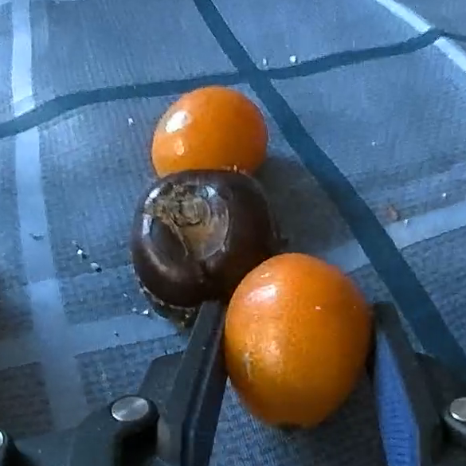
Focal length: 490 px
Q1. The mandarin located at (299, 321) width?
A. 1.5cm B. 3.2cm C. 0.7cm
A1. B

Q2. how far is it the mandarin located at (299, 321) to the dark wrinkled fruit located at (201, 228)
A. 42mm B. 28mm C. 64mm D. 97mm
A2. A

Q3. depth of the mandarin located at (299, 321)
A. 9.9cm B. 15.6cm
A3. A

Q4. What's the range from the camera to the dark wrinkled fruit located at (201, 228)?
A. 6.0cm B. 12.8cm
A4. B

